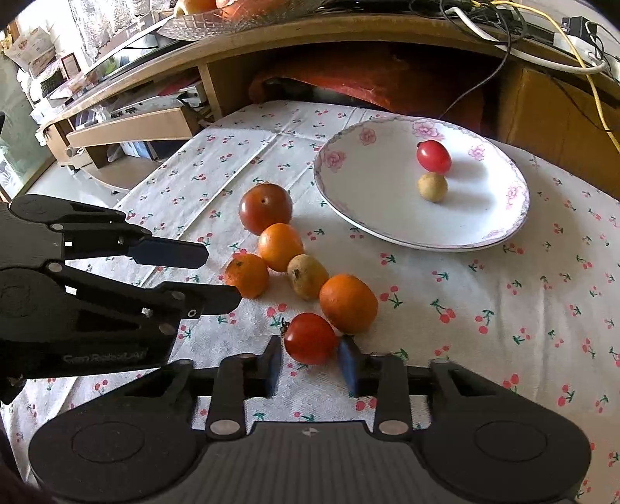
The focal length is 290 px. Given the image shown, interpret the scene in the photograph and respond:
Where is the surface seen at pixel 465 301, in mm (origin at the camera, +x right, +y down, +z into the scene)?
(102, 18, 171)

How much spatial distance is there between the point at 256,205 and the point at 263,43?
0.758 ft

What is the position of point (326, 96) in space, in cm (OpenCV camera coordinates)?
(2.1, -26.0, 36.6)

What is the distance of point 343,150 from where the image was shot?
250mm

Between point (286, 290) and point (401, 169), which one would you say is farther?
point (401, 169)

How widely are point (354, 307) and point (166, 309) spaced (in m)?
0.097

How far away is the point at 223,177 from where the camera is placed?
28.7 centimetres

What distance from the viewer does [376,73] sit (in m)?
0.307

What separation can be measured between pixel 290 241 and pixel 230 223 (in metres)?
0.079

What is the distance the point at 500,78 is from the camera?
30.9cm

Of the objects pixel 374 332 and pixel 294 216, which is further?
pixel 294 216

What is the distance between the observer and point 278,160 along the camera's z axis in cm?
29.1

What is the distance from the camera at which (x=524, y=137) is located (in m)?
0.228

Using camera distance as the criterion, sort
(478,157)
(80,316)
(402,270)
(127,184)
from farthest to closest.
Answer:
(127,184) → (478,157) → (402,270) → (80,316)

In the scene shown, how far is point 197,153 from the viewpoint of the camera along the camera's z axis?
1.073 ft

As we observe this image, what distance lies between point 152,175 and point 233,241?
0.622 ft

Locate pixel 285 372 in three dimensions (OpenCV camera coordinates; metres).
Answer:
(-0.016, 0.059, 0.164)

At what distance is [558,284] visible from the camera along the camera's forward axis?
0.522 ft

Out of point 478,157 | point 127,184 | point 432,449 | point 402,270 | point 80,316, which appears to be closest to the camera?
point 432,449

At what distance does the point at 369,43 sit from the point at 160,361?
1.569 ft

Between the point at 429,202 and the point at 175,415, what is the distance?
22.7 centimetres

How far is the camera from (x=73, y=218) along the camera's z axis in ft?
0.403

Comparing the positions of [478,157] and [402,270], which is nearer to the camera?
[402,270]
